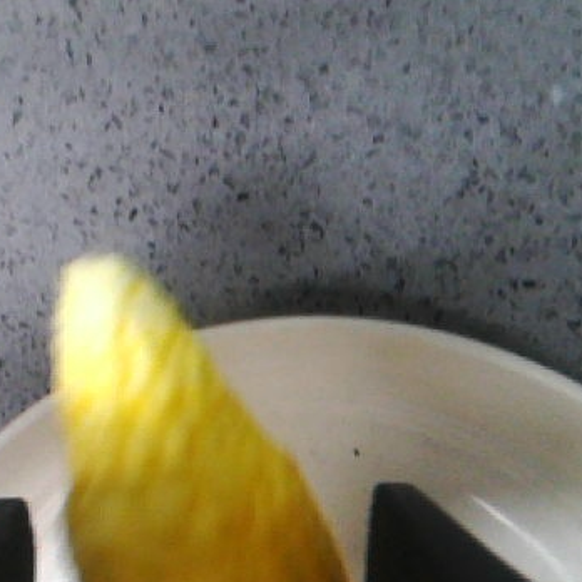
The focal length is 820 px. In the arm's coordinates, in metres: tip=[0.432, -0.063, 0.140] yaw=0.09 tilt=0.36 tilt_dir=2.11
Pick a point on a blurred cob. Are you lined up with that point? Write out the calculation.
Blurred cob: at (204, 557)
Going straight down, the gripper lands at: (202, 540)
Gap right in the image ≈ 0.002 m
Gap up in the image ≈ 0.003 m
Image right, in the arm's axes = (cos(yaw), sin(yaw)) = (cos(0.09), sin(0.09)) = (0.996, 0.090)
Image up, in the arm's axes = (-sin(yaw), cos(yaw)) = (-0.090, 0.996)
Move = gap right · image right + gap up · image up = 0.002 · (0.996, 0.090) + 0.003 · (-0.090, 0.996) = (0.002, 0.003) m
New position = tip + move = (0.432, -0.063) + (0.002, 0.003) = (0.434, -0.060) m
Distance to move = √(0.002² + 0.003²) = 0.004 m
Lined up (within 0.02 m)? 0.004 < 0.02, so yes
